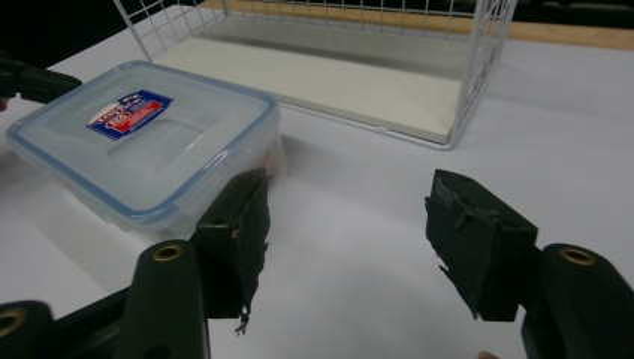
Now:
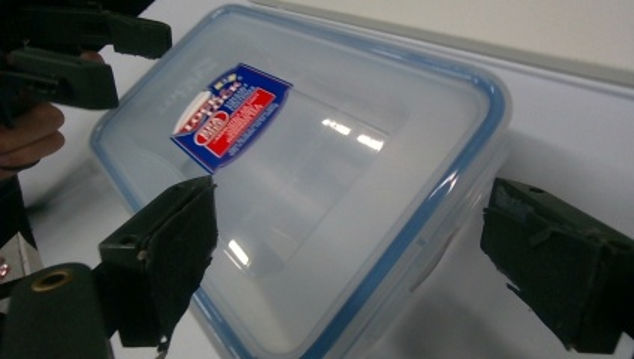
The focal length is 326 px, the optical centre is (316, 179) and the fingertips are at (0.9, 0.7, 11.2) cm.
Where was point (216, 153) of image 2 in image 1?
[120, 130]
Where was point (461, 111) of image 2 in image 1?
[256, 108]
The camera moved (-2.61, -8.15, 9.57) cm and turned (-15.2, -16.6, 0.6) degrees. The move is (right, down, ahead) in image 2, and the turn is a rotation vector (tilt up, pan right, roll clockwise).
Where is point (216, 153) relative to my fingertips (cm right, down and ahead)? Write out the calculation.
Same point in image 1: (120, 130)
Lens distortion: small
With the camera's turn undone = (120, 130) rotated by (15.2, 16.6, -0.6) degrees = (223, 49)
Shift in y = 49 - 153 = -104 px
Pixels from centre = 49 - 179 = -130 px
Depth = (focal length · move down - pixels from centre · move ahead) / shift = (326 · (-8.15) - (-130) · 9.57) / (-104) = (-2656.9 - (-1244.1)) / (-104) = -1412.8 / (-104) = 13.6 cm
Right of the camera = (x - centre x) · depth / focal length = (216 - 316) · 13.6 / 326 = -4.2 cm
Down from the camera = (y - centre y) · depth / focal length = (153 - 179) · 13.6 / 326 = -1.1 cm
Offset = (right, down, depth) - fingertips = (-4.2, -1.1, 13.6) - (0.9, 0.7, 11.2) = (-5.1, -1.8, 2.4) cm
Between the fingers? no
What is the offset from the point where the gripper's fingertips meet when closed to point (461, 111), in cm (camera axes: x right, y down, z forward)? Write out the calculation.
Same point in image 1: (256, 108)
Lens distortion: small
With the camera's turn undone = (256, 108) rotated by (15.2, 16.6, -0.6) degrees = (349, 11)
Shift in x = 349 - 461 = -112 px
Pixels from centre = 349 - 316 = 33 px
Depth = (focal length · move right - pixels from centre · move ahead) / shift = (326 · (-2.61) - 33 · 9.57) / (-112) = (-850.86 - 315.81) / (-112) = -1166.67 / (-112) = 10.4 cm
Right of the camera = (x - centre x) · depth / focal length = (461 - 316) · 10.4 / 326 = 4.6 cm
Down from the camera = (y - centre y) · depth / focal length = (111 - 179) · 10.4 / 326 = -2.2 cm
Offset = (right, down, depth) - fingertips = (4.6, -2.2, 10.4) - (0.9, 0.7, 11.2) = (3.7, -2.9, -0.8) cm
Between the fingers? no
